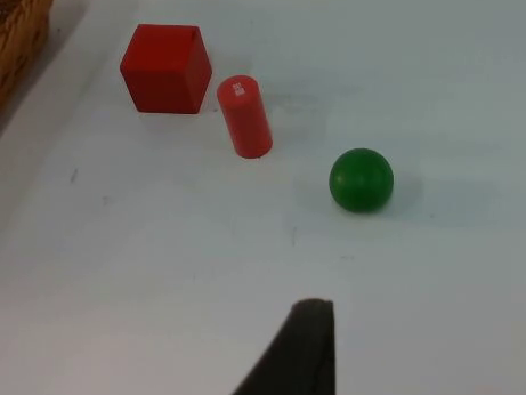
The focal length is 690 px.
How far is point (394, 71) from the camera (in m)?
0.567
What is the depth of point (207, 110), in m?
0.549
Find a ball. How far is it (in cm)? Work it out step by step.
Location: (362, 180)
Edges: (329, 180), (394, 180)
Apparent size = 394 − 329 = 65 px
True size ≈ 4.4 cm
Distance = focal length × true size ÷ apparent size = 690 × 4.4 ÷ 65 = 46.7 cm
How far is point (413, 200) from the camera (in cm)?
48.2
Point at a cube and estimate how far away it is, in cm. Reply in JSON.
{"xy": [166, 69], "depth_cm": 50.8}
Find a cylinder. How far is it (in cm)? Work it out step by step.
Location: (243, 114)
Edges: (224, 122), (265, 111)
Apparent size = √((265 − 224)² + (122 − 111)²) = 42 px
True size ≈ 2.9 cm
Distance = focal length × true size ÷ apparent size = 690 × 2.9 ÷ 42 = 47.6 cm
